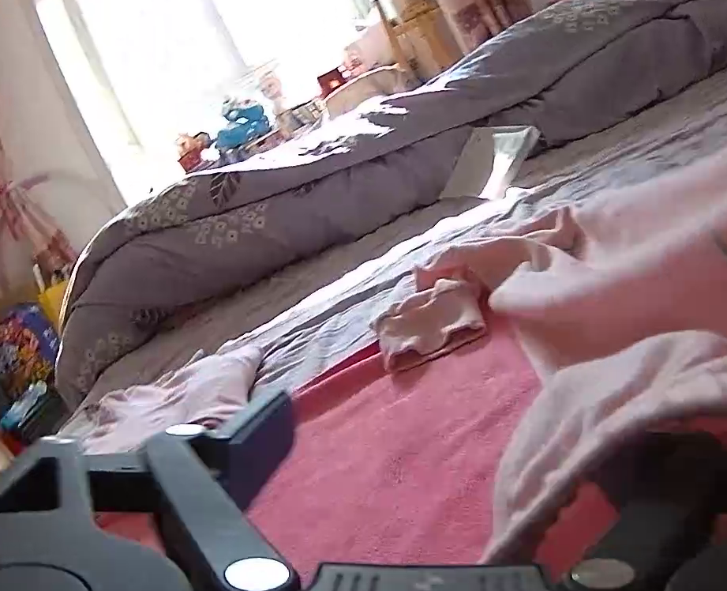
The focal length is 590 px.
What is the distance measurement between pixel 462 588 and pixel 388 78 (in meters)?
1.78

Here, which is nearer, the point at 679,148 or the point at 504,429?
the point at 504,429

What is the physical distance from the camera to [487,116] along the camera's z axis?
92.0 centimetres

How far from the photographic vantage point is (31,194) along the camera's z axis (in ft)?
7.25

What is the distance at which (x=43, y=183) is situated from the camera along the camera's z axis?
7.298 feet

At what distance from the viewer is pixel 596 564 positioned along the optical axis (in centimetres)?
6.3

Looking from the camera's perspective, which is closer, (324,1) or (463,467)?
(463,467)

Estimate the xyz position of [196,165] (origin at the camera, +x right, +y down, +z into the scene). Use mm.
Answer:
(-836, -631, 2808)

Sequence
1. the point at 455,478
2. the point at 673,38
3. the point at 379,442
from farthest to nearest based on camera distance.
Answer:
the point at 673,38 > the point at 379,442 > the point at 455,478

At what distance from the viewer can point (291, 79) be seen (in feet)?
9.42

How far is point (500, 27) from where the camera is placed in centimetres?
202.7

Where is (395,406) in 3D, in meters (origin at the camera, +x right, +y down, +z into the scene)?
(0.019, 0.068, 0.360)

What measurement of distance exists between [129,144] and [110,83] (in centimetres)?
36.9

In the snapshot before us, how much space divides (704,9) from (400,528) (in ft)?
3.29

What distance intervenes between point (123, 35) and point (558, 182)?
112.03 inches

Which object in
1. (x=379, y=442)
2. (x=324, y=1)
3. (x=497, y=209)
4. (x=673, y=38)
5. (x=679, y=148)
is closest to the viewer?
(x=379, y=442)

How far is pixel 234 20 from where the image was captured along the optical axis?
2.78 m

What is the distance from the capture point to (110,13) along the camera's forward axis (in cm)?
269.1

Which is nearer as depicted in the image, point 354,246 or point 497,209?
point 497,209

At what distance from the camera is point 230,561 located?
68 mm

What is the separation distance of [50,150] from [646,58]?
2273mm

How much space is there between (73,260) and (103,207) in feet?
0.83

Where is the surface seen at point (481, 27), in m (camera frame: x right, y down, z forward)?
(0.427, -1.015, 2.044)
